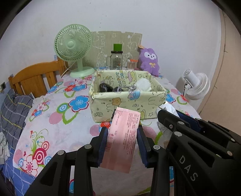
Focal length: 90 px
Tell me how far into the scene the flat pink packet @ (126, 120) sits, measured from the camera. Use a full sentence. The flat pink packet @ (126, 120) lies at roughly 13.1 centimeters from the camera.
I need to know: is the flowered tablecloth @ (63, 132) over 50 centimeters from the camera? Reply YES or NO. NO
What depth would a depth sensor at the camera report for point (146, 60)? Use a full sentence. From the viewpoint of this photo, point (146, 60) is 54.8 centimeters away.
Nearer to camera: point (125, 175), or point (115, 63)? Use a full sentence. Of the two, point (125, 175) and point (115, 63), the one nearest the camera is point (125, 175).
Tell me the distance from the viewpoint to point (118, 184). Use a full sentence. The camera sees point (118, 184) at a depth of 13.4 centimeters.
